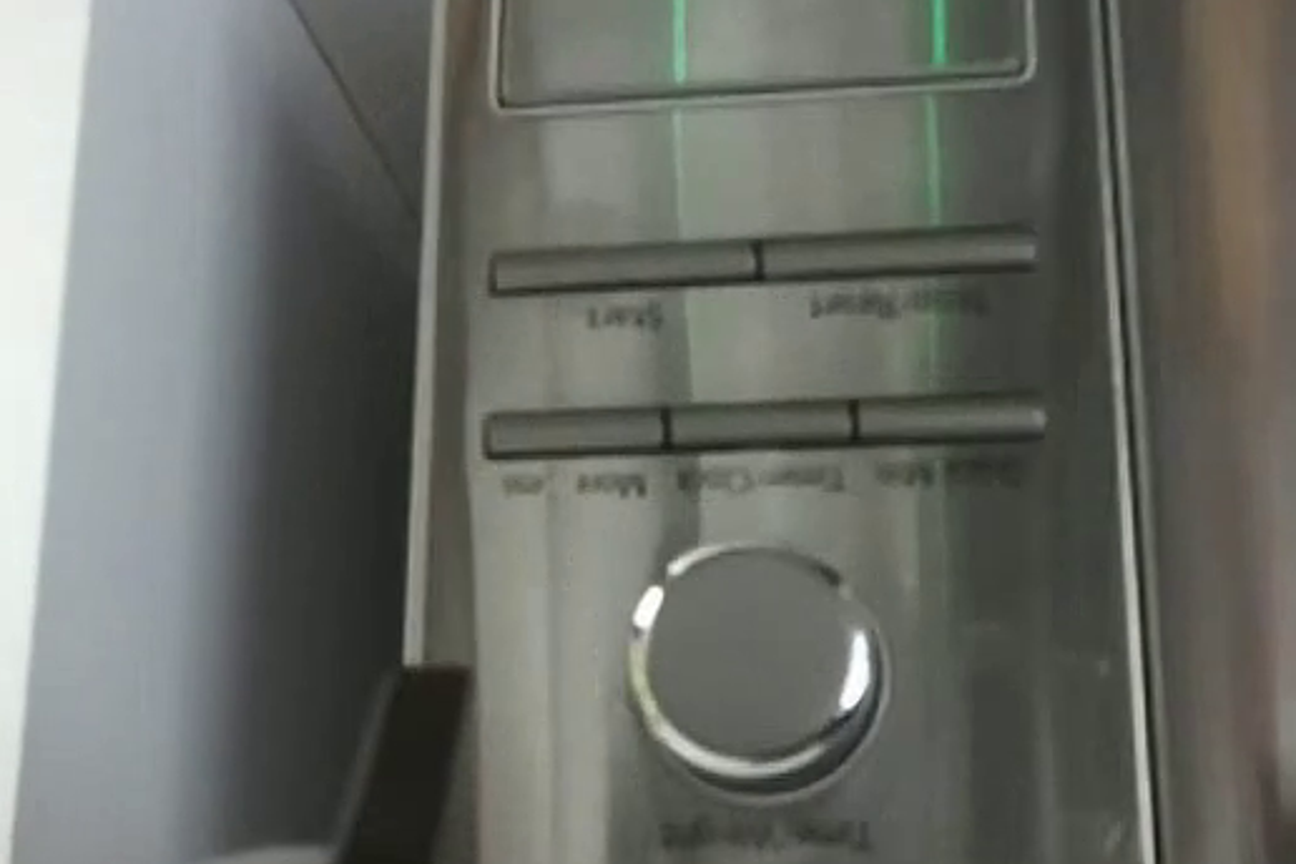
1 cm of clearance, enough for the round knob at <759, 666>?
no

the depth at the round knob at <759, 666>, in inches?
about 7.9 in

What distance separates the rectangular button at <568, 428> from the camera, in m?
about 0.225 m

